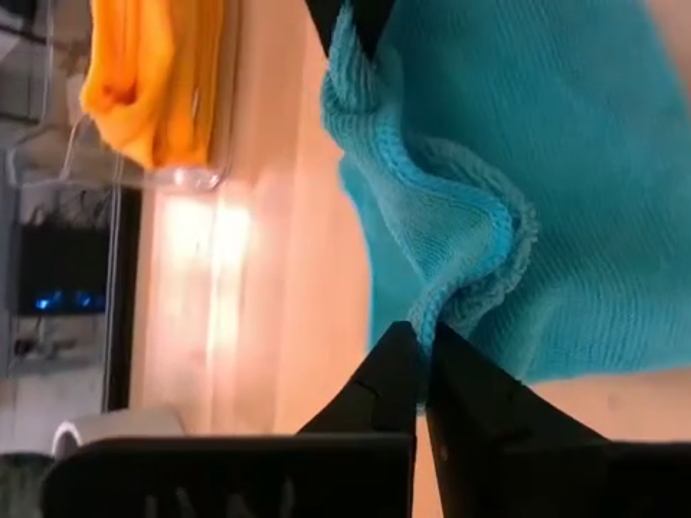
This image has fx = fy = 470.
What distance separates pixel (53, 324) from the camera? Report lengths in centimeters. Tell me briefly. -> The z-distance from the camera to pixel (53, 324) is 218.4 centimeters.
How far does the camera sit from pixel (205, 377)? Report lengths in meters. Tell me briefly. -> The estimated depth of pixel (205, 377) from the camera is 0.383 meters.
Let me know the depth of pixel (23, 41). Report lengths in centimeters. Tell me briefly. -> The camera is separated from pixel (23, 41) by 304.9 centimeters.
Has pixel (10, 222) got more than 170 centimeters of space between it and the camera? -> yes
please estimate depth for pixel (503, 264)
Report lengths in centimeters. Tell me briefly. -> From the lens, pixel (503, 264) is about 11.3 centimeters away.
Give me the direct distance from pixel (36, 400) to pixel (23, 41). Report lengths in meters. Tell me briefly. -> The real-world distance between pixel (36, 400) and pixel (23, 41) is approximately 2.193 meters.
